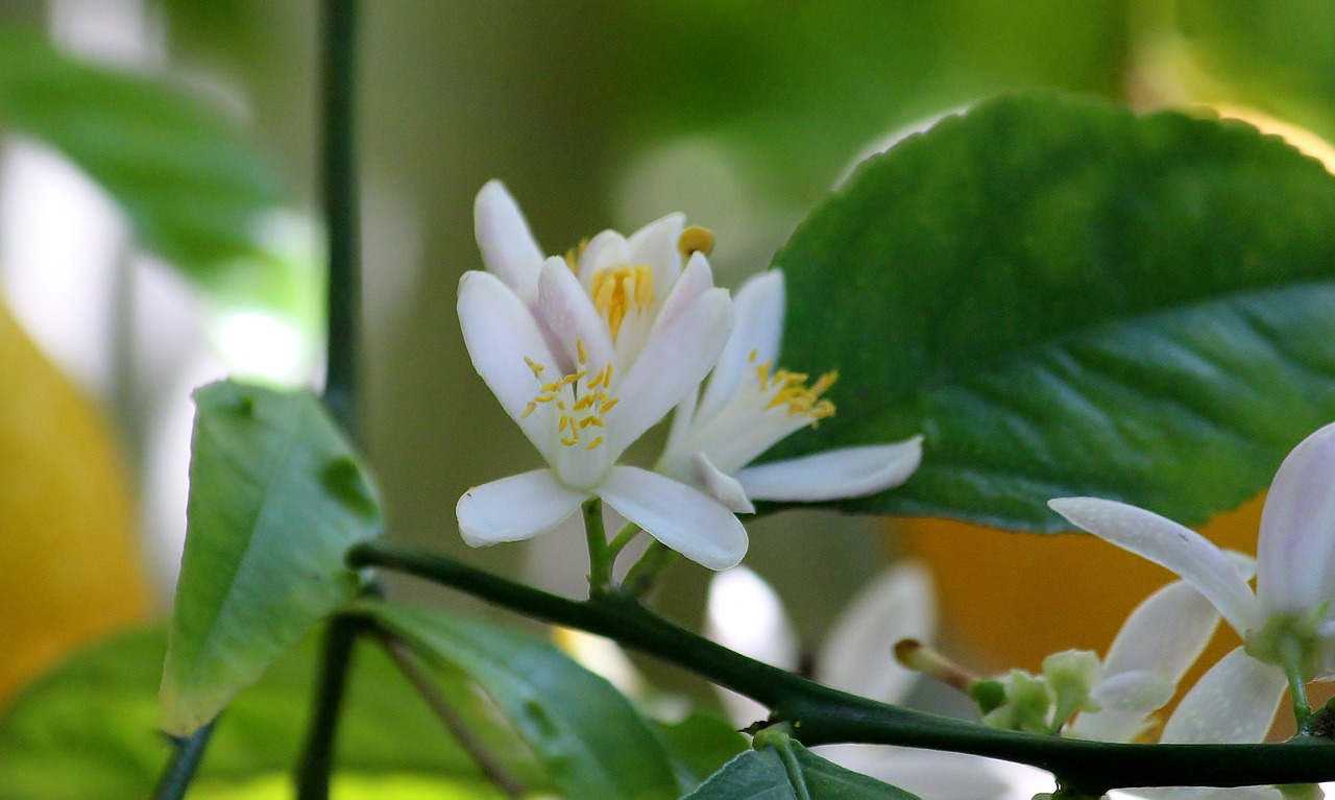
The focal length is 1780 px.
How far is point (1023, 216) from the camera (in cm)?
22.6
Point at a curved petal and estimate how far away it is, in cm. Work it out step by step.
Pixel: (1168, 553)
Edge pixels: (1051, 500), (1259, 609)
Span in the image = sqrt((1259 - 1051)**2 + (609 - 500)**2) = 235 px
Actual span ~ 2.4 cm
Depth = focal length * actual span / span in the image = 1780 * 2.4 / 235 = 18.2 cm
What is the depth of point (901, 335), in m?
0.228
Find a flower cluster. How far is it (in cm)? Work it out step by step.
Pixel: (629, 381)
Edge pixels: (461, 285), (869, 493)
Span in the image = sqrt((869 - 461)**2 + (493 - 285)**2) = 458 px
Actual span ~ 5.0 cm
Depth = focal length * actual span / span in the image = 1780 * 5.0 / 458 = 19.4 cm
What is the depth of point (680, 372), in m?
0.188
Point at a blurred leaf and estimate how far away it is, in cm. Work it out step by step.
Pixel: (258, 541)
Edge pixels: (191, 731), (304, 391)
Span in the image = sqrt((304 - 191)**2 + (731 - 391)**2) = 358 px
Actual span ~ 3.9 cm
Depth = focal length * actual span / span in the image = 1780 * 3.9 / 358 = 19.4 cm
